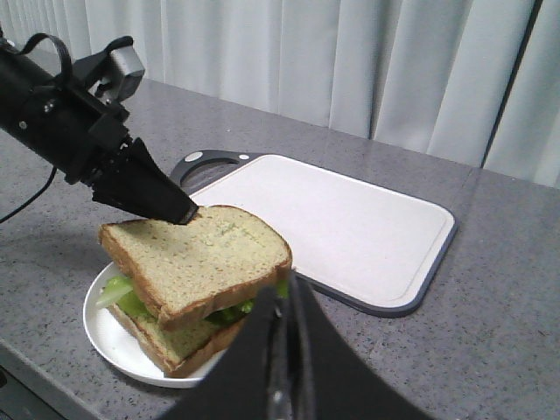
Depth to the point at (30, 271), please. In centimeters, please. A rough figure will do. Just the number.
42
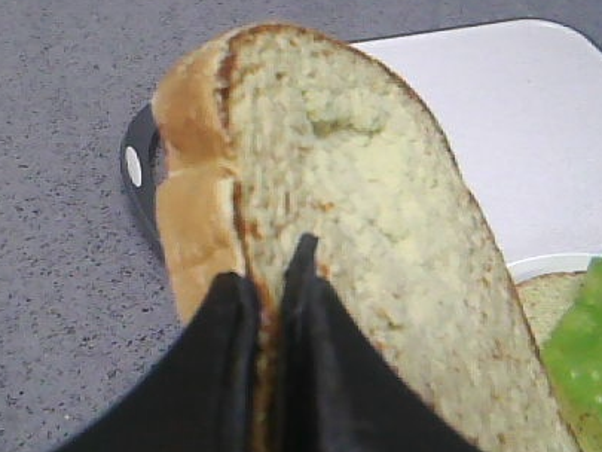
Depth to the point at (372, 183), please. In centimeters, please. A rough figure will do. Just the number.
16
